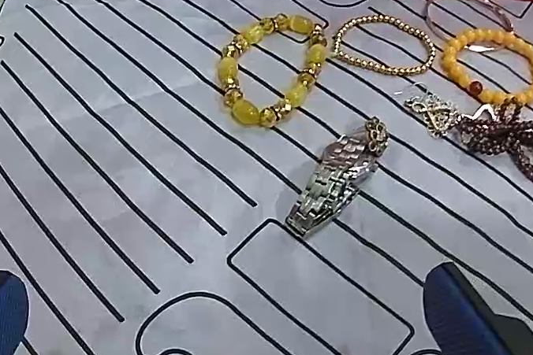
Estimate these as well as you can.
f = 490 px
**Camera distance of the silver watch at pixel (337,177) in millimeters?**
Estimated at 203 millimetres.

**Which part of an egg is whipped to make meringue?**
The egg white

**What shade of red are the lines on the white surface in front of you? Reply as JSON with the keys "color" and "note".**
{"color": "black", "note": "The lines on the white surface are black, not red."}

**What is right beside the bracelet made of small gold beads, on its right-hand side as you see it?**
A bracelet of orange-yellow beads is right beside it.

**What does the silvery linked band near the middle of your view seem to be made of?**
It seems to be made of shiny metal links.

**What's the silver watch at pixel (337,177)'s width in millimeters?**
It's about 23 millimetres across.

